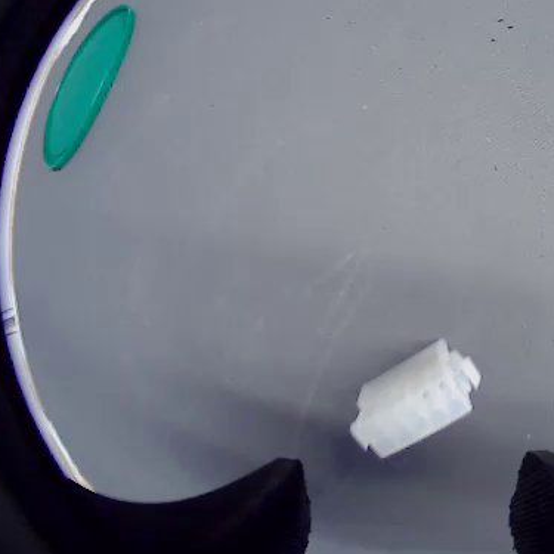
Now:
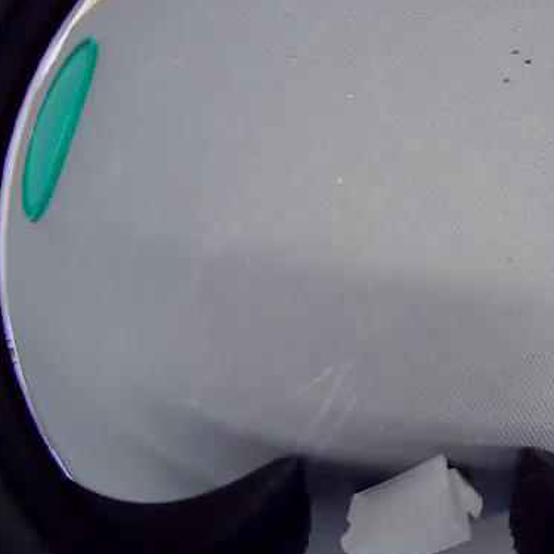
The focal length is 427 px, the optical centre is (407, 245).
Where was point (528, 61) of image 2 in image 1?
[511, 27]
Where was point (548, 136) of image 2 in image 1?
[528, 88]
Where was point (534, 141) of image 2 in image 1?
[516, 90]
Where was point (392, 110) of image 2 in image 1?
[405, 65]
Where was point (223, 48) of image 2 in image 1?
[262, 17]
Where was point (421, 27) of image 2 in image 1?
[428, 5]
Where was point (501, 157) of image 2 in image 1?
[490, 101]
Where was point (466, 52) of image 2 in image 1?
[463, 24]
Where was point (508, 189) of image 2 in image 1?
[497, 125]
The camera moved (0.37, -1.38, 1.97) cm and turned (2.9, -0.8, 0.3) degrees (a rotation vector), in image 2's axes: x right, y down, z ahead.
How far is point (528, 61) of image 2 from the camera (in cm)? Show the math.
Match in image 1: (511, 27)
Lens distortion: too large to triangulate
Depth by eye ~ 8.0 cm
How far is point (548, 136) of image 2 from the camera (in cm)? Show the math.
Match in image 1: (528, 88)
Lens distortion: too large to triangulate
Depth by eye ~ 7.9 cm
